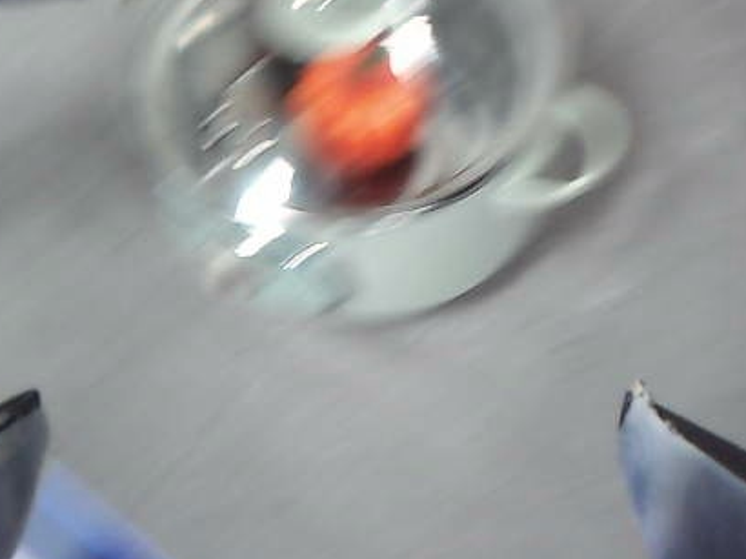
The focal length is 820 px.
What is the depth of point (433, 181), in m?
0.531
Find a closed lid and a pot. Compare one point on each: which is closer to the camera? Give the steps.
Closed lid: pixel (215, 59), depth ≈ 53.6 cm
Pot: pixel (441, 266), depth ≈ 45.0 cm
Compare the depths: 45.0 < 53.6
Closer: pot
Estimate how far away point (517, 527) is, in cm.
45.4
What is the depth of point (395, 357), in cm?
50.9
